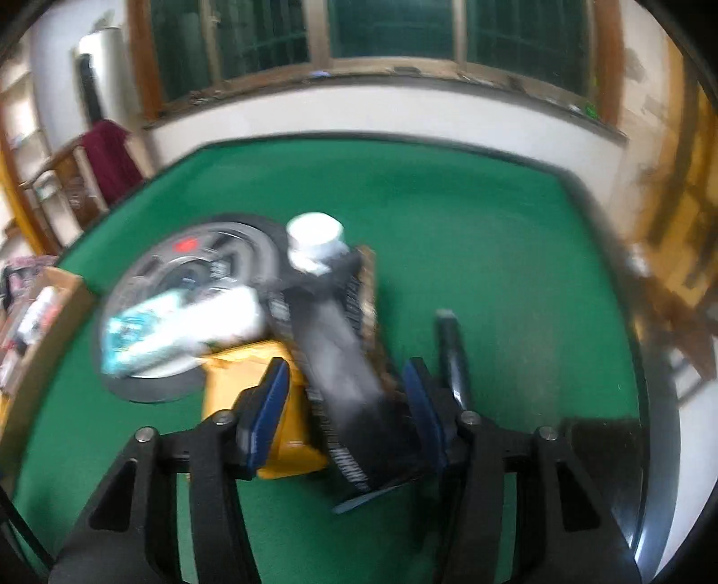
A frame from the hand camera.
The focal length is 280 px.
Is pixel (242,127) nearer to the point the photo was taken from than pixel (363,90)? (yes/no)
Answer: No
What's the distance from my viewpoint to pixel (119,365)?
Answer: Roughly 14.5 centimeters
I'm trying to tell which is farther from the camera, pixel (365,454) or pixel (343,96).
Answer: Pixel (343,96)
